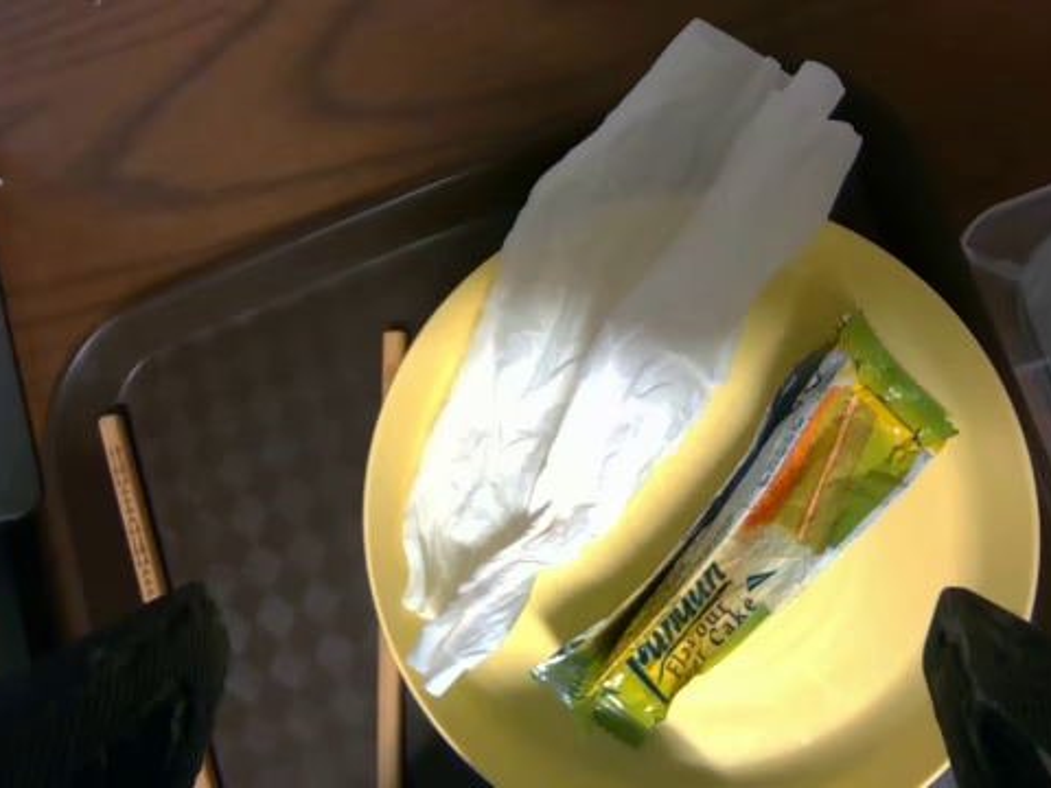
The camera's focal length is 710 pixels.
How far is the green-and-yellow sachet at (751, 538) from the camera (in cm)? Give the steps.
Real size ≈ 13.4 cm
Edge pixels: (587, 717), (906, 371)
Apparent size = √((906 - 587)² + (717 - 371)²) = 471 px
Distance from the camera = focal length · real size / apparent size = 710 · 13.4 / 471 = 20.2 cm
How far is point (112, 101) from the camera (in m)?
0.27
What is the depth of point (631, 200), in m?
0.19
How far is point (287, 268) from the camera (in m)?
0.24
